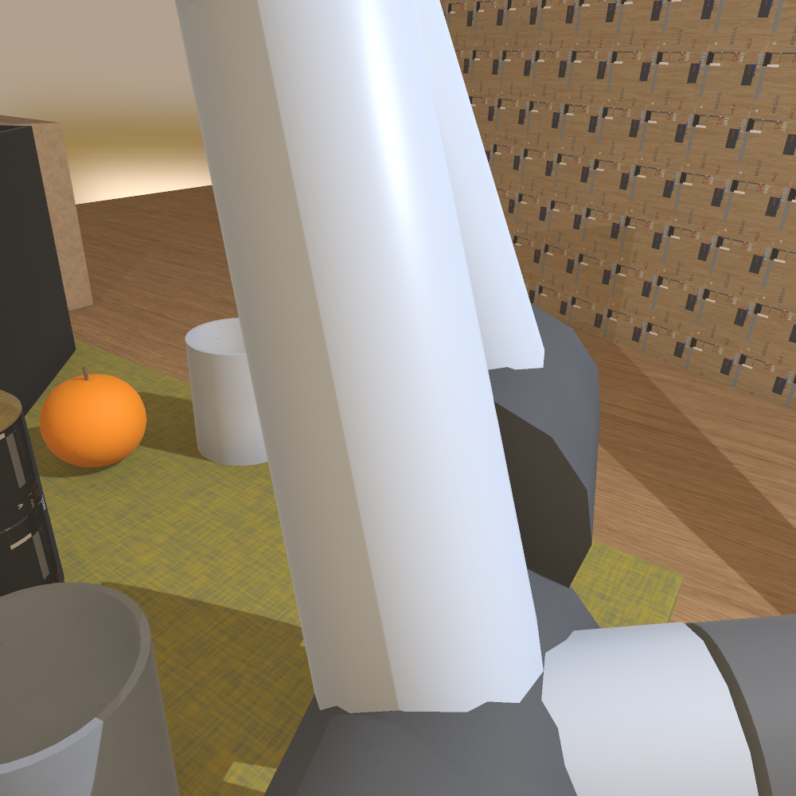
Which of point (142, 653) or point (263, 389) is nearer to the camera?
point (263, 389)

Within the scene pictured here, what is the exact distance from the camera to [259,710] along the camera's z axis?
1.030ft

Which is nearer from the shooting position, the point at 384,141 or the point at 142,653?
the point at 384,141

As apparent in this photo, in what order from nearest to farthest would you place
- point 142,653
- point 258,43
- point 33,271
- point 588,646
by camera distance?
point 258,43
point 588,646
point 142,653
point 33,271

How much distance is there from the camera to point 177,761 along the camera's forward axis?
28.9 cm

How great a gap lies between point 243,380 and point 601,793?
0.38 meters

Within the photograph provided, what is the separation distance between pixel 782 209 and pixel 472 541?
8.219 feet

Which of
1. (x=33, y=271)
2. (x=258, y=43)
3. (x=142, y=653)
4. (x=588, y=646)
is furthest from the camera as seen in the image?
(x=33, y=271)

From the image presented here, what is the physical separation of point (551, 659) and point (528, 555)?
3.4 cm

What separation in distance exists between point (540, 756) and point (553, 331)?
0.476ft

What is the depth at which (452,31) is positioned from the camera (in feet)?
10.40

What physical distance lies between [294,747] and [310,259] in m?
0.12

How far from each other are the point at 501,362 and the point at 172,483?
1.153 feet

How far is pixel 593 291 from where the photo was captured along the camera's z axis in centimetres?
288.8

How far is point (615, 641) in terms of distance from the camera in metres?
0.17

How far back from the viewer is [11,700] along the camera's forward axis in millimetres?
243

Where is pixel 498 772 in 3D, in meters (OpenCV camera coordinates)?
(0.022, 0.080, 0.139)

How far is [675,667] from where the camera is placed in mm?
163

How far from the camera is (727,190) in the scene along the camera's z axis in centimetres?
232.7

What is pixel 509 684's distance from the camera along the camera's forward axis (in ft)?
0.51

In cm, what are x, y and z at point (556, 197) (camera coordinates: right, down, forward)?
(71.2, -90.2, 292.0)

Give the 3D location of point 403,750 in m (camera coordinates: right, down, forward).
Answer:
(0.001, 0.076, 0.140)

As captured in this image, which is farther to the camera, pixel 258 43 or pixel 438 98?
pixel 438 98
